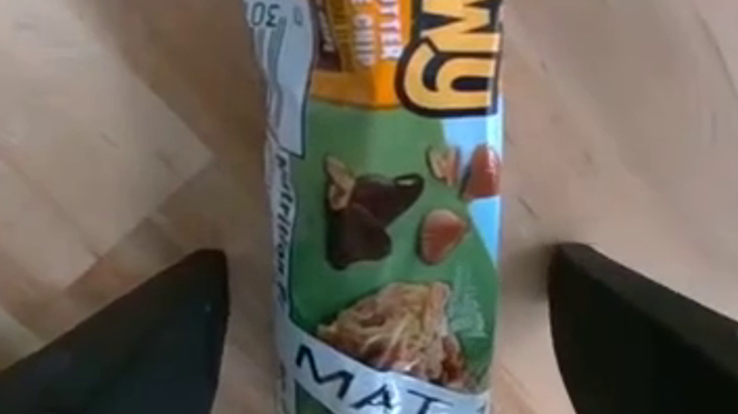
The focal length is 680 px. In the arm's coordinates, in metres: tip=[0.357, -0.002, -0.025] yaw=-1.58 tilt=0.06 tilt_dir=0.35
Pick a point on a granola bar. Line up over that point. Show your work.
Granola bar: at (385, 153)
Where the gripper would land: (385, 269)
Offset right in the picture ≈ -0.002 m
Offset up in the picture ≈ 0.029 m
Picture right, in the arm's axes = (cos(yaw), sin(yaw)) = (cos(-1.58), sin(-1.58)) = (-0.009, -1.000)
Picture up, in the arm's axes = (-sin(yaw), cos(yaw)) = (1.000, -0.009)
Move = offset right × picture right + offset up × picture up = -0.002 × (-0.009, -1.000) + 0.029 × (1.000, -0.009) = (0.029, 0.002) m
Goal = tip + move = (0.357, -0.002) + (0.029, 0.002) = (0.386, 0.000) m
Distance to move = √(0.029² + 0.002²) = 0.029 m
Lined up to begin with (within 0.02 m)? 0.029 ≥ 0.02, so no
